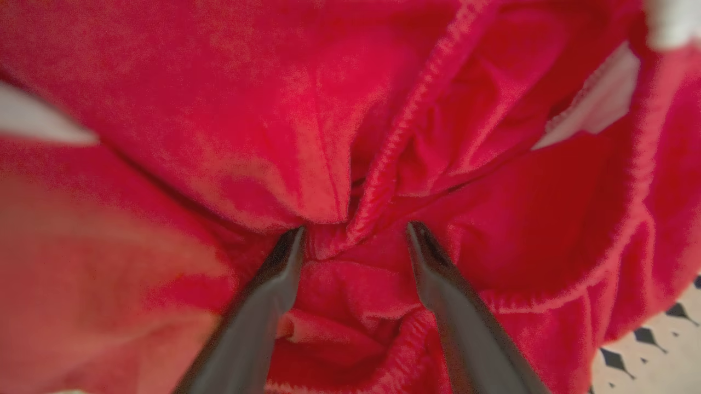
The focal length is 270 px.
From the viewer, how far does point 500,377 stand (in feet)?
0.18
